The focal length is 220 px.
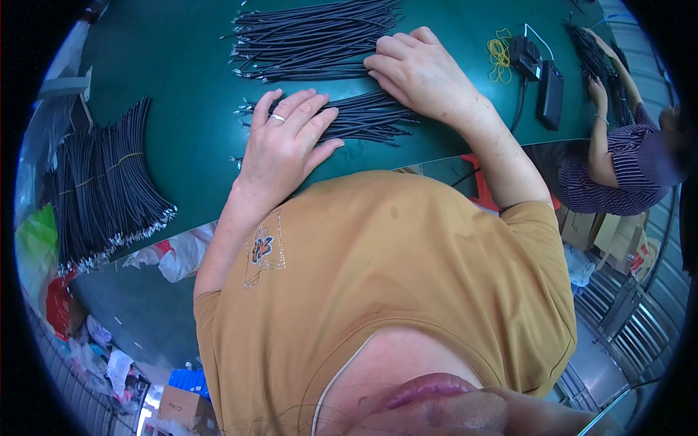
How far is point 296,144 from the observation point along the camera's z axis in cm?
22.3

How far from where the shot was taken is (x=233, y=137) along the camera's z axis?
0.257 metres

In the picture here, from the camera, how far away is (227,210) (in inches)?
10.05

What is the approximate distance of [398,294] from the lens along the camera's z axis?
163 millimetres

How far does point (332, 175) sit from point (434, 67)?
0.621 ft

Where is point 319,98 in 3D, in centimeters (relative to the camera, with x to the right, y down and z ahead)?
(-4.7, -14.9, 24.1)

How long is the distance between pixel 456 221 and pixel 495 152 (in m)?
0.118

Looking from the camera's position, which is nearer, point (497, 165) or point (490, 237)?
point (490, 237)

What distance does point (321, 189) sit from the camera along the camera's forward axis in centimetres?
26.5

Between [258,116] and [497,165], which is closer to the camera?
[258,116]

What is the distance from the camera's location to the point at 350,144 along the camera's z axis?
0.293m

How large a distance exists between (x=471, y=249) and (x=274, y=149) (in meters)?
0.221

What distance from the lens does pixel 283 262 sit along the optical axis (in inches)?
7.78

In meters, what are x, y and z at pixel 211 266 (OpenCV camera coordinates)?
(-0.217, 0.068, 0.274)

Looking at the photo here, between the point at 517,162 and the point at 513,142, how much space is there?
0.028m

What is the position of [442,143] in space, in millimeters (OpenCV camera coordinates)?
(129, -117, 310)

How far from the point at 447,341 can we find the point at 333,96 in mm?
297

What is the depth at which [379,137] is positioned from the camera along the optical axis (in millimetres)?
291

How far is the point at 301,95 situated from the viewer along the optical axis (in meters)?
0.230

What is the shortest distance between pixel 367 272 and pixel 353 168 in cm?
16.8
